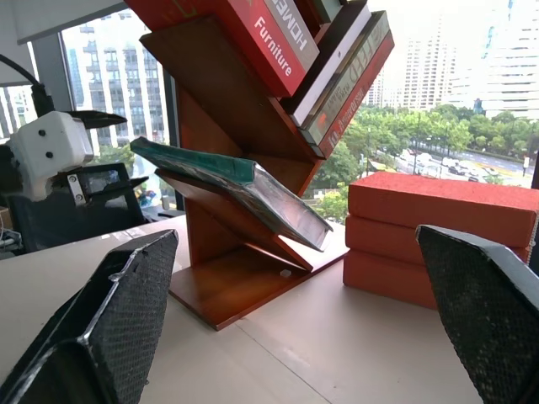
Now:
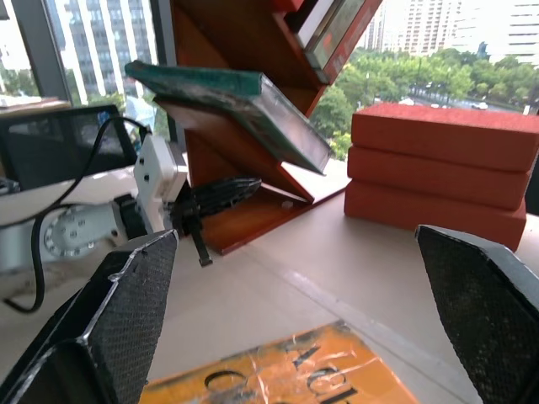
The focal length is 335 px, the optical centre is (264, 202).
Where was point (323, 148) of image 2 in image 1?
[320, 225]
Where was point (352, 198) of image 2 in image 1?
[351, 268]
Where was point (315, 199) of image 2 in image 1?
[314, 268]
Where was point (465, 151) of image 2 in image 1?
[461, 224]
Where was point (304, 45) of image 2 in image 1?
[299, 124]
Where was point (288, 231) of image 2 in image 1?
[286, 302]
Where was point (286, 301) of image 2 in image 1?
[281, 387]
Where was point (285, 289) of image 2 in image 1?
[280, 372]
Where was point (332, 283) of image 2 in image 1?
[329, 365]
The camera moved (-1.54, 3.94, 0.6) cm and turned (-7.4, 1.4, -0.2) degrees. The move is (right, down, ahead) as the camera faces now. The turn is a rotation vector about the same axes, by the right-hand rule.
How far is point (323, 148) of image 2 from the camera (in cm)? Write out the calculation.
Match in image 1: (320, 225)
Lens distortion: small
Without the rotation = (320, 225) rotated by (7.4, -1.4, 0.2) degrees = (312, 182)
Shift in y = 182 - 148 = 34 px
Pixels from centre = 182 - 202 = -20 px
Depth = (focal length * move down - pixels from centre * move ahead) / shift = (335 * 3.94 - (-20) * 0.6) / 34 = (1319.9 - (-12)) / 34 = 1331.9 / 34 = 39.2 cm
